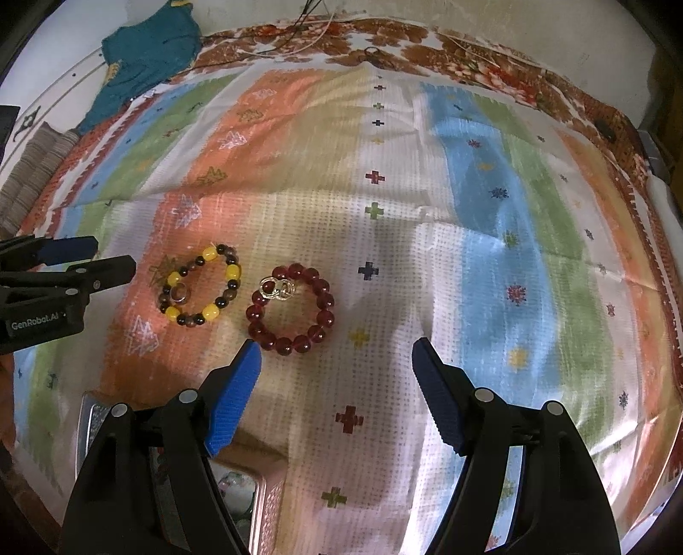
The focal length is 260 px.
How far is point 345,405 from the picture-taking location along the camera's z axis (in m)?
0.166

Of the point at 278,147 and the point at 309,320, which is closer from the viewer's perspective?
the point at 309,320

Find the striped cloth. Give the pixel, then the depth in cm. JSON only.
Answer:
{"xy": [427, 192], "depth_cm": 25.0}

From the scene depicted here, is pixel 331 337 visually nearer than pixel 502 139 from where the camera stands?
Yes

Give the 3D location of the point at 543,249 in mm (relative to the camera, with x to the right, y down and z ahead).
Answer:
(221, -32, 224)

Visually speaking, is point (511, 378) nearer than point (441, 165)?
Yes

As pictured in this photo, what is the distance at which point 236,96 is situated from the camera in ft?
1.148

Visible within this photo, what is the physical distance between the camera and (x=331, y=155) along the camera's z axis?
0.273 m

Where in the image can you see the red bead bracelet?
[293,308]

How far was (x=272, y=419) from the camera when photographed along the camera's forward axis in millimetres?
164

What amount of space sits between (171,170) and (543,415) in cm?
40.9

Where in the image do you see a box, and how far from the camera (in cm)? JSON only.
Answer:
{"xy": [265, 491], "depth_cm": 9.2}

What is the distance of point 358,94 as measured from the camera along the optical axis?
34.1 cm

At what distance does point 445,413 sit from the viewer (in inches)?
3.09

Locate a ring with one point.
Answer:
(179, 295)

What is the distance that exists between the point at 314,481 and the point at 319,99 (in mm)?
461

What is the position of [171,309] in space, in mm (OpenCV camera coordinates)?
(-147, 26, 194)

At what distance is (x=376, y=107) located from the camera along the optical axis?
326mm

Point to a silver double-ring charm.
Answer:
(280, 290)

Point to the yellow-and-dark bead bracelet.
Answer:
(201, 290)

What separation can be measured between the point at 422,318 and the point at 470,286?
0.055 metres

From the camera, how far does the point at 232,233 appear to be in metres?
0.232

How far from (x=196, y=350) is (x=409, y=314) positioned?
17.1cm
